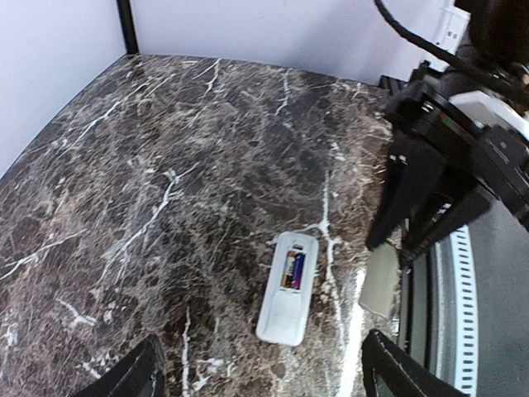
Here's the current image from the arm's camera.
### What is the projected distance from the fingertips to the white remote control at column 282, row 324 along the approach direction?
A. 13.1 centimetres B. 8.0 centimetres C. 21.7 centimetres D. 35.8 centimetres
A. 13.1 centimetres

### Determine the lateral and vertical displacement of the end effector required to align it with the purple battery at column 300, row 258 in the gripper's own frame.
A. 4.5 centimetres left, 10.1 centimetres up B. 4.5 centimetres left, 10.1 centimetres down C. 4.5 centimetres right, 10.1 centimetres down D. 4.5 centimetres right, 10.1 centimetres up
C. 4.5 centimetres right, 10.1 centimetres down

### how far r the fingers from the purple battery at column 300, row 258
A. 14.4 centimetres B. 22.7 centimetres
B. 22.7 centimetres

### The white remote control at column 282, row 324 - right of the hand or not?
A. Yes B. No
A. Yes

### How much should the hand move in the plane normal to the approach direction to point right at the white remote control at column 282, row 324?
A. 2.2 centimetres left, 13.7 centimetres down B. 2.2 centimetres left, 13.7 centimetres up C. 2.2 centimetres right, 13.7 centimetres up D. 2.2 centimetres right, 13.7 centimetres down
D. 2.2 centimetres right, 13.7 centimetres down

